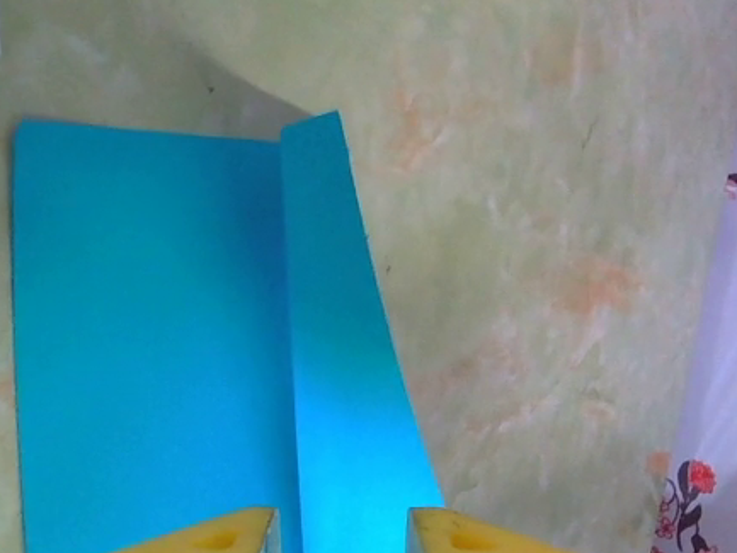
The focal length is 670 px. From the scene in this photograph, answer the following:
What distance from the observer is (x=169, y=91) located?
148mm

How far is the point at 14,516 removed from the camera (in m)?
0.132

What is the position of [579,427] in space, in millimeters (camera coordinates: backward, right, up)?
(-411, 128, -92)

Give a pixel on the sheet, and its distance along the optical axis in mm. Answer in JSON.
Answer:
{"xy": [148, 358], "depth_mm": 153}

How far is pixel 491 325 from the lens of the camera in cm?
29.4

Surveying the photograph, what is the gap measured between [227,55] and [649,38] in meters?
0.333

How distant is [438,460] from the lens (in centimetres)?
27.4

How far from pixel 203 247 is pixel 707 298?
649 mm

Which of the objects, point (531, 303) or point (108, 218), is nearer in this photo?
point (108, 218)

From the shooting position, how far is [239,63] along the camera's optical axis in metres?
0.163

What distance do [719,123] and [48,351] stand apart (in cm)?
60.6

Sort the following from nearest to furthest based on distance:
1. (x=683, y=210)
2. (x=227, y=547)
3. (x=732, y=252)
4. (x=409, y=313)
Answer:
1. (x=227, y=547)
2. (x=409, y=313)
3. (x=683, y=210)
4. (x=732, y=252)

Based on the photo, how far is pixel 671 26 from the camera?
43.9 centimetres

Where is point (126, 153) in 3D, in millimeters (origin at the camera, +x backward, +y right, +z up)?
(-142, -52, 26)

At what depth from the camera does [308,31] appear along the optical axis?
0.180 m

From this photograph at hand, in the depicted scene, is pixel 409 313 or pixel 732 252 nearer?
pixel 409 313

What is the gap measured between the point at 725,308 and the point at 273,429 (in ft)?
2.031

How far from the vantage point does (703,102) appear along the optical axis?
1.764 feet
